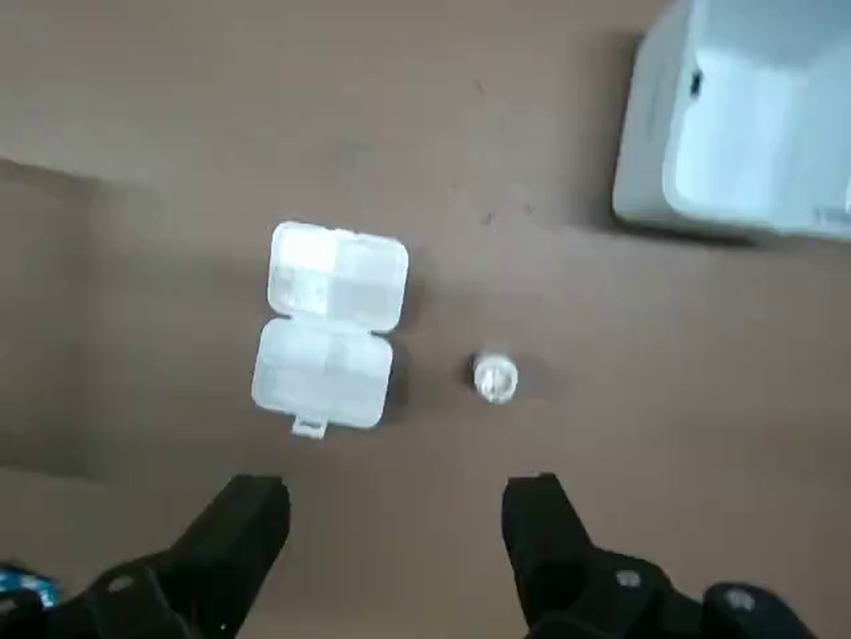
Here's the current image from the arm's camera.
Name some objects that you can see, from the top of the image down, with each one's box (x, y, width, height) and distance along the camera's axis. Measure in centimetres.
1. white plastic bin: [614, 0, 237, 240], 39.5 cm
2. white plastic bin: [251, 222, 157, 216], 42.6 cm
3. small white cylinder: [473, 353, 46, 52], 39.0 cm

